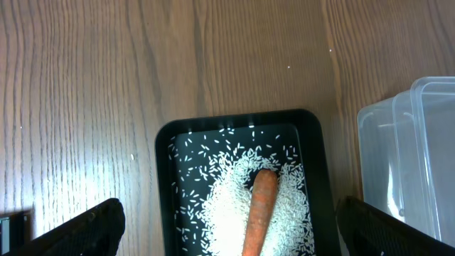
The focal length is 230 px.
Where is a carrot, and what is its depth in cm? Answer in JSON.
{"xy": [266, 180], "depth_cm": 26.4}
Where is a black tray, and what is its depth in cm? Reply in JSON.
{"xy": [294, 124], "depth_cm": 29.9}
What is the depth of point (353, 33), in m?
0.34
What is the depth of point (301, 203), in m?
0.29
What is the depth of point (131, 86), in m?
0.28
